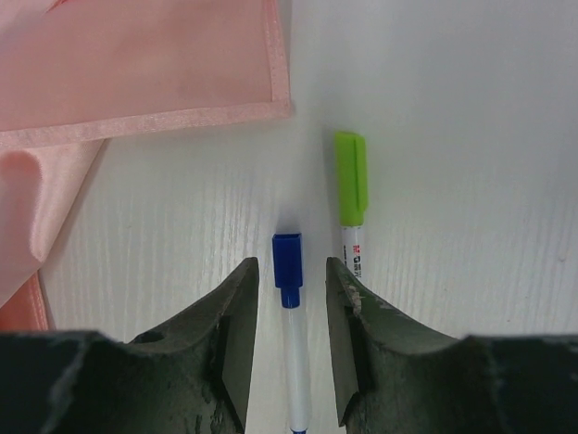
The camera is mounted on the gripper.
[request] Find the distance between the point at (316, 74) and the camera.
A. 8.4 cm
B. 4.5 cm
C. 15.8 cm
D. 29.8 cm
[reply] C
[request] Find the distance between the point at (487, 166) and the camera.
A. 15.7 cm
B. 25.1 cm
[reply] A
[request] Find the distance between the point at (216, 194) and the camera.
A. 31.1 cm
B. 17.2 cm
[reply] B
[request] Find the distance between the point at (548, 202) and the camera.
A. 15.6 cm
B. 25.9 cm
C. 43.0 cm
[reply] A
